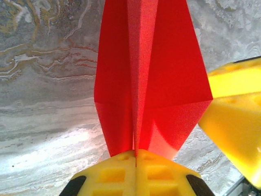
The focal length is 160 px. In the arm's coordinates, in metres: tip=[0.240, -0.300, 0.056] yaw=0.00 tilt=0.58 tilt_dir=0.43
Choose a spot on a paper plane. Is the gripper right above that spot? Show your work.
Paper plane: pixel (150, 78)
Going straight down, the gripper lands at: (107, 132)
Error right in the picture ≈ 0.007 m
Error up in the picture ≈ 0.047 m
Picture right, in the arm's axes = (cos(yaw), sin(yaw)) = (cos(0.00), sin(0.00)) = (1.000, 0.000)
Picture up, in the arm's axes = (-sin(yaw), cos(yaw)) = (0.000, 1.000)
Move = error right × picture right + error up × picture up = 0.007 × (1.000, 0.000) + 0.047 × (0.000, 1.000) = (0.007, 0.047) m
Target = tip + move = (0.240, -0.300) + (0.007, 0.047) = (0.247, -0.253) m
Distance to move = √(0.007² + 0.047²) = 0.048 m
Lined up (within 0.02 m)? 0.048 ≥ 0.02, so no
